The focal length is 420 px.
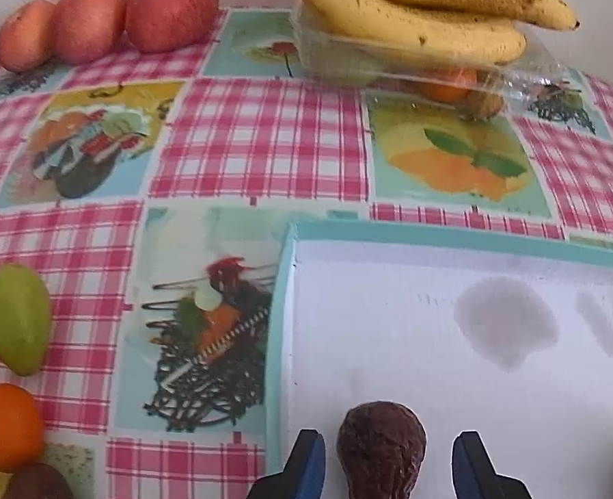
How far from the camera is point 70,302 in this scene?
19.3 cm

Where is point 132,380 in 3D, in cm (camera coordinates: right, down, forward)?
(-8.1, 5.5, 17.4)

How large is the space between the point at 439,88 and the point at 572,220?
130 millimetres

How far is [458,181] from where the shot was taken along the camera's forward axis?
9.46 inches

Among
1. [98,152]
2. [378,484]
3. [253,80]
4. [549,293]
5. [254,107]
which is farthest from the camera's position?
[253,80]

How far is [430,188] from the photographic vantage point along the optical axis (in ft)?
0.766

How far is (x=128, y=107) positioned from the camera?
0.883 ft

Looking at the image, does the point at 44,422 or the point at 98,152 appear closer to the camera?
the point at 44,422

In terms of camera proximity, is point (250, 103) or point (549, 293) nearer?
point (549, 293)

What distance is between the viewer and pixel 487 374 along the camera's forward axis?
0.177 meters

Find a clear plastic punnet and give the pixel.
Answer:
(419, 70)

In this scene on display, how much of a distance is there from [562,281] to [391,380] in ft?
0.399

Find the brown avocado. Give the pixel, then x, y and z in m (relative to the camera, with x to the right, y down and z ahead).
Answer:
[380,472], at (0.024, 0.077, 0.130)

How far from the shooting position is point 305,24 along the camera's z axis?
237 millimetres

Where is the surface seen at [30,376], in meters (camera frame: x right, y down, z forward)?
(-0.142, 0.053, 0.171)

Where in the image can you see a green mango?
[17, 317]

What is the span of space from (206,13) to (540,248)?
304 millimetres

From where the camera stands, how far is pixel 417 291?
7.80 inches

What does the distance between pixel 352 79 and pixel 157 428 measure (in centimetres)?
23.4

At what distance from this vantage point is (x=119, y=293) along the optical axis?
0.197 meters

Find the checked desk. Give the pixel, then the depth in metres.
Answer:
(253, 135), 0.251 metres
